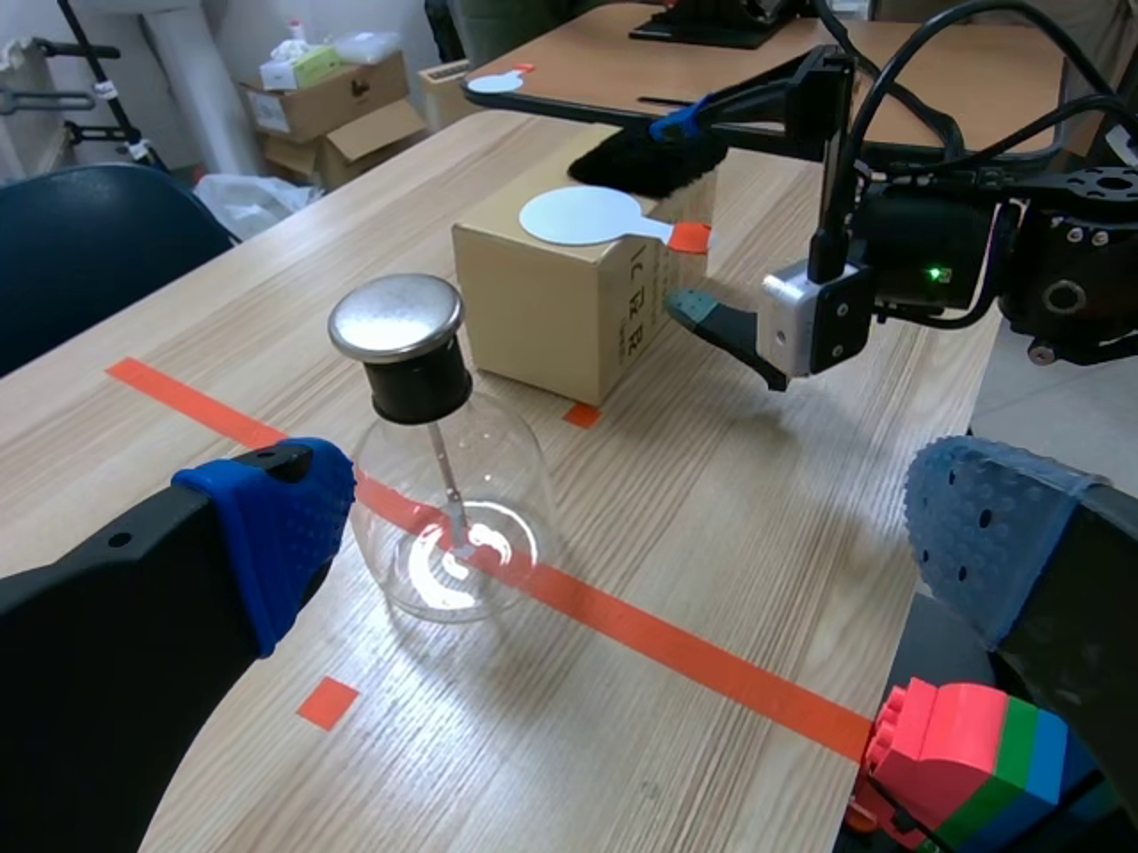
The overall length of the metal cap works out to 5.7 cm.
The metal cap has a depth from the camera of 24.6 cm.
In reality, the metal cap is 4.0 cm wide.
